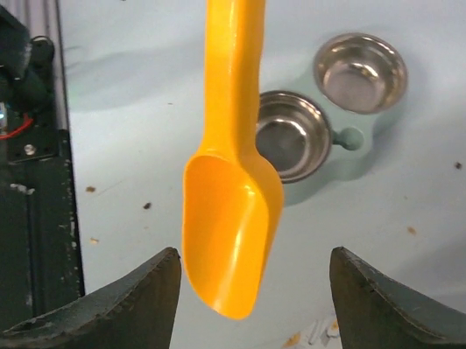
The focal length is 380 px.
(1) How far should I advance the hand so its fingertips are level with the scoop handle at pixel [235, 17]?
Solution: 8.1 centimeters
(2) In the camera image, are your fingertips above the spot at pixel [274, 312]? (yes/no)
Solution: yes
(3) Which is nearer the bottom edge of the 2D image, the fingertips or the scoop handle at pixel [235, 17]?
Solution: the fingertips
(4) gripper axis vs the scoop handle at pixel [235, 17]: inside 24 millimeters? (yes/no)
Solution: no
